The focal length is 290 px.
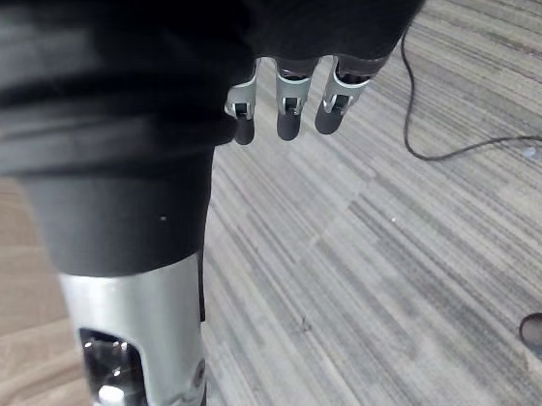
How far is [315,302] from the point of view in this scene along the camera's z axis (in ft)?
2.35

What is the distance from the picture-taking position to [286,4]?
0.200 ft

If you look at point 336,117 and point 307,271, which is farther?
point 307,271

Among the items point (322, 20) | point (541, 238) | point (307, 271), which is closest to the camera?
point (322, 20)

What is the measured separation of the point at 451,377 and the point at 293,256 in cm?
39.2

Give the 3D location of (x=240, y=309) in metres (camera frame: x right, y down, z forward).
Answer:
(-0.090, 0.317, 0.851)

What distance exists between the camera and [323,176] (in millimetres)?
747

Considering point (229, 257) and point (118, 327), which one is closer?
point (118, 327)

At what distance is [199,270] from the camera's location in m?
0.06

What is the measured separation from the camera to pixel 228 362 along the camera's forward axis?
855 millimetres

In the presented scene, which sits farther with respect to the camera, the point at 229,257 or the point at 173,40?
the point at 229,257

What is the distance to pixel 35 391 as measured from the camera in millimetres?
622

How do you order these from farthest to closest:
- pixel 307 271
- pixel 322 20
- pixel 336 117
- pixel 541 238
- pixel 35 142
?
1. pixel 307 271
2. pixel 541 238
3. pixel 336 117
4. pixel 322 20
5. pixel 35 142

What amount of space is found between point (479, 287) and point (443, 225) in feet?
0.40

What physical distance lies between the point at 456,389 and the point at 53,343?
2.989ft

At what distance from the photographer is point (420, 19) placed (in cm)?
65.3

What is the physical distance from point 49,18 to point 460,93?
2.322 feet

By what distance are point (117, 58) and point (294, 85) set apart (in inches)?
4.50

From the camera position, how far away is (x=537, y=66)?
0.53 metres

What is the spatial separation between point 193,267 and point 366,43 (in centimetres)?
8.0

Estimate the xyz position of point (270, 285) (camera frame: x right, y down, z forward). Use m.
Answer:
(-0.002, 0.228, 0.800)

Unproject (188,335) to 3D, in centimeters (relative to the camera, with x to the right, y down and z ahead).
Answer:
(-1.7, 2.8, 6.0)

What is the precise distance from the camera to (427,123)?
620mm
